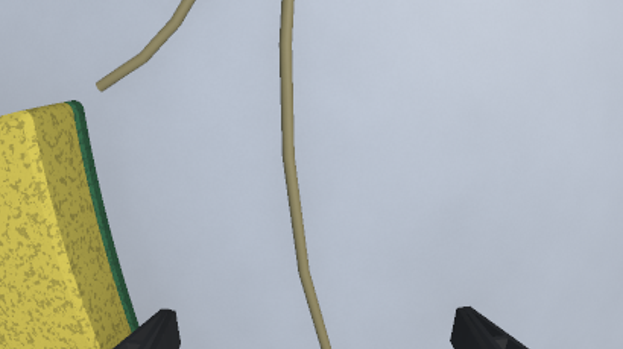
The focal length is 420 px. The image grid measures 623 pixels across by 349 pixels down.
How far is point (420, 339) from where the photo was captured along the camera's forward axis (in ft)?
0.447

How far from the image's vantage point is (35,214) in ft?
0.287

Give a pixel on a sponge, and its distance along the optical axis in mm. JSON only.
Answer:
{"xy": [12, 254], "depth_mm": 90}

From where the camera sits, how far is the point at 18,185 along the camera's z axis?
86mm

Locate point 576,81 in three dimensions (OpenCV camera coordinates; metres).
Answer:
(0.087, -0.031, 0.116)

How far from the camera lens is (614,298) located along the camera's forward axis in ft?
0.455

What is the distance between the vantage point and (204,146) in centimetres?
11.6

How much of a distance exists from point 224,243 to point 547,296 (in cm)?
11.8

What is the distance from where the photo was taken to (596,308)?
0.139 m

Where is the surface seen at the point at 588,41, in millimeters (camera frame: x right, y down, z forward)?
(91, -44, 113)

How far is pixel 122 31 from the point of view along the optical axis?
4.21 inches

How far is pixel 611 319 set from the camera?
0.141 m
